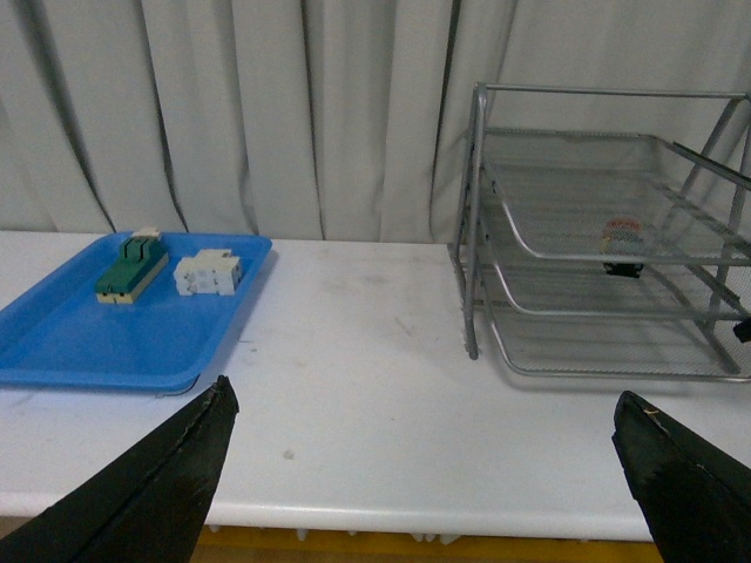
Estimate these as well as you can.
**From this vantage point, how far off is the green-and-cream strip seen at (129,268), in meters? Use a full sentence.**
Relative to the camera, the green-and-cream strip seen at (129,268) sits at a depth of 0.622 meters.

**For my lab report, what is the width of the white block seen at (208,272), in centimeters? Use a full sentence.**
The white block seen at (208,272) has a width of 8.6 centimeters.

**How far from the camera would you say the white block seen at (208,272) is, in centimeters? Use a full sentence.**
From where the picture was taken, the white block seen at (208,272) is about 60.1 centimeters away.

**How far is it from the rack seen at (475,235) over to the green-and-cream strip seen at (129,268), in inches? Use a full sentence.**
distance from the rack seen at (475,235) to the green-and-cream strip seen at (129,268) is roughly 17.8 inches

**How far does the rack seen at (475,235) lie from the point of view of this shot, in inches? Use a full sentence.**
The range from the camera to the rack seen at (475,235) is 20.8 inches.

